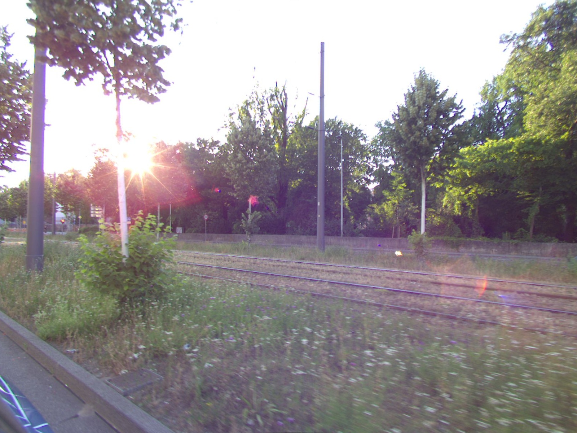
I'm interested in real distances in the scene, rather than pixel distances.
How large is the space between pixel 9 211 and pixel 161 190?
49.8 m

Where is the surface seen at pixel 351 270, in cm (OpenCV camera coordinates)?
(190, 156, 1079)

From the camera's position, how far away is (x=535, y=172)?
68.9 ft

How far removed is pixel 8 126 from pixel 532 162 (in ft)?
92.3

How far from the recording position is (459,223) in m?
26.4

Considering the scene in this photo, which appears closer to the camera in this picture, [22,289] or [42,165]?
[22,289]

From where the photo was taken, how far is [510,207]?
2542 cm

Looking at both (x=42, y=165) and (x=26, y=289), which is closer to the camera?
(x=26, y=289)

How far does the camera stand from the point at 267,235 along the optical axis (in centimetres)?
3620

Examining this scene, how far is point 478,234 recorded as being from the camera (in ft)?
79.6

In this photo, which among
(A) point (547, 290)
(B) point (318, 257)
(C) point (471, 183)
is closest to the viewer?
(A) point (547, 290)

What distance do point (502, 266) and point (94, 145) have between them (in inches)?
2838

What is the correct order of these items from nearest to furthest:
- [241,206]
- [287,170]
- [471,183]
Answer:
[471,183]
[287,170]
[241,206]

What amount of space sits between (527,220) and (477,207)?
3.11 metres

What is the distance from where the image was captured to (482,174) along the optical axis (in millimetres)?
22989

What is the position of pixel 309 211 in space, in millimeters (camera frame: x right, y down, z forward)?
(1964, -398, 33416)

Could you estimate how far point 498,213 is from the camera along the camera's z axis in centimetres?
2420

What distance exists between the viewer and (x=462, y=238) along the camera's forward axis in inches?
896

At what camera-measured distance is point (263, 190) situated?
2052 cm

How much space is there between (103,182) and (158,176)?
10.6 m

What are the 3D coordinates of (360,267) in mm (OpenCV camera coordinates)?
(2270, 1562, 11280)

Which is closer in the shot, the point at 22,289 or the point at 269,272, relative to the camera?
the point at 22,289

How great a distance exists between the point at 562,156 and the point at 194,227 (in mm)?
36116
